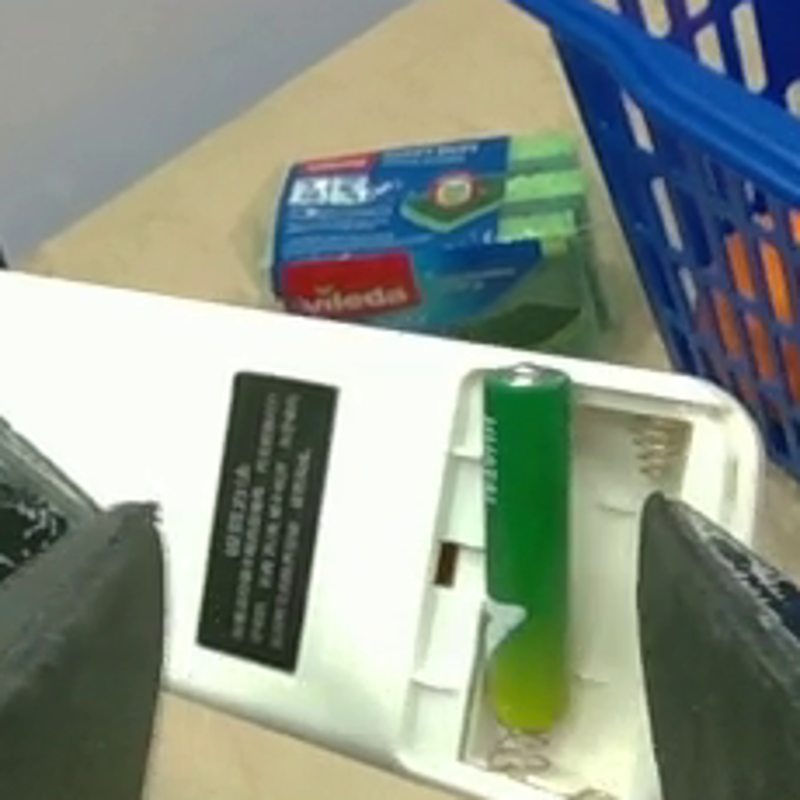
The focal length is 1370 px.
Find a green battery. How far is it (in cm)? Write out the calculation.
Position in the image: (523, 547)
Opposite edges: (528, 366), (528, 739)
Size in pixels = 739 - 366 = 373 px
Actual size ≈ 4.3 cm
Depth = focal length × actual size / size in pixels = 1370 × 4.3 / 373 = 15.8 cm
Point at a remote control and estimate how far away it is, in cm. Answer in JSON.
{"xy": [387, 596], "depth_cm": 16.3}
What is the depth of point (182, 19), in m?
0.71
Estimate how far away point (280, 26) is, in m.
0.74
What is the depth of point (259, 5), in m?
0.73
